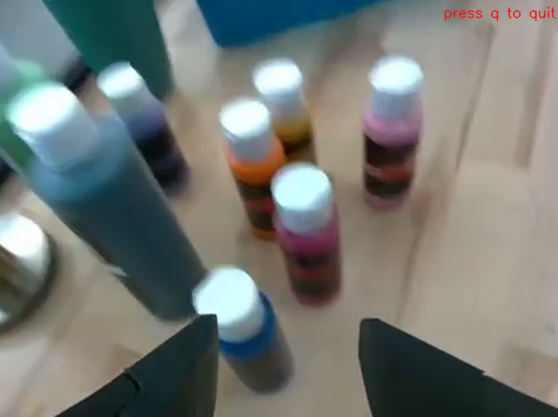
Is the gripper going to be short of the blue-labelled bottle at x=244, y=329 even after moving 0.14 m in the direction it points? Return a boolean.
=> False
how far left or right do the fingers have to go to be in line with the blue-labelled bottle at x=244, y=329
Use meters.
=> 0.012 m to the left.
